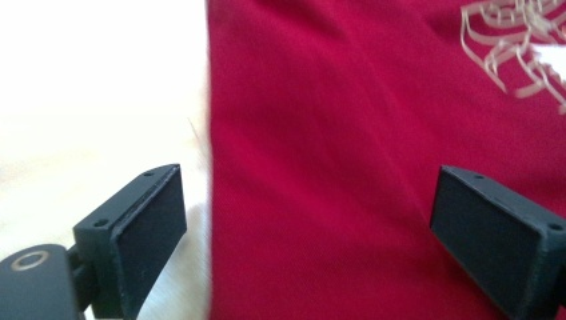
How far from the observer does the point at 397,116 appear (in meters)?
0.12

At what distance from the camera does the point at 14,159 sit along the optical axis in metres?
0.12

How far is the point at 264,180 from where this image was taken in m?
0.10

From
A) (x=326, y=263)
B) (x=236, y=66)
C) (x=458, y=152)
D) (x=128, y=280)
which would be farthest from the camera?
(x=236, y=66)

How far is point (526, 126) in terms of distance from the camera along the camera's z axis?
12.1cm

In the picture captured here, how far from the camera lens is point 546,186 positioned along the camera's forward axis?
0.10 meters

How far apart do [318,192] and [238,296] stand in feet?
0.14

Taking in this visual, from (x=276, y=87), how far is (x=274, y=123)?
0.057 ft

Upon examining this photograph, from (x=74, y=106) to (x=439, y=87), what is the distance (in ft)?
0.56

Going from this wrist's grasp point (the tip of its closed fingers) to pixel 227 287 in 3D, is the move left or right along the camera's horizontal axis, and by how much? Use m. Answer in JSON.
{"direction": "left", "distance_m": 0.026}

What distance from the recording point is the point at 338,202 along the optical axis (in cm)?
10.1

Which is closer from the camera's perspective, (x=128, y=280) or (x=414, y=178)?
(x=128, y=280)

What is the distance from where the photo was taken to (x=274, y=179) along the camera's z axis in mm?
104

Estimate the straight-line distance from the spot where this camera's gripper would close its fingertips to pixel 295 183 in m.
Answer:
0.01

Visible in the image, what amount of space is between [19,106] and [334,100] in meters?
0.14

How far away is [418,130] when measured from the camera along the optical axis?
121 millimetres

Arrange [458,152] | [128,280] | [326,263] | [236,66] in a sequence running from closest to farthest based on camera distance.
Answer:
[128,280] < [326,263] < [458,152] < [236,66]

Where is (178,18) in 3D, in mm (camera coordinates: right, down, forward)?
(-59, -80, 162)

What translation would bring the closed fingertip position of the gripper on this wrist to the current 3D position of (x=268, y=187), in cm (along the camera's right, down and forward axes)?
(-1.5, 0.2, -1.2)

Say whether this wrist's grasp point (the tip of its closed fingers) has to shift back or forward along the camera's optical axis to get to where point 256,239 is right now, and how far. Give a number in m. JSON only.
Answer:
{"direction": "back", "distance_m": 0.020}

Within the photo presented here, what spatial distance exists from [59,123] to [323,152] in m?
0.12

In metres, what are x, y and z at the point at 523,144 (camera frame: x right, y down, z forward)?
(0.096, -0.006, 0.115)

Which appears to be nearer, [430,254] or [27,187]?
[430,254]

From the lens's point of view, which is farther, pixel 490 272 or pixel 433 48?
pixel 433 48

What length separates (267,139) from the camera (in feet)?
0.38

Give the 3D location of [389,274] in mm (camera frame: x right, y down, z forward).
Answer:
(33, 36, 90)

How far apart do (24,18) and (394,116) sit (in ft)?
0.66
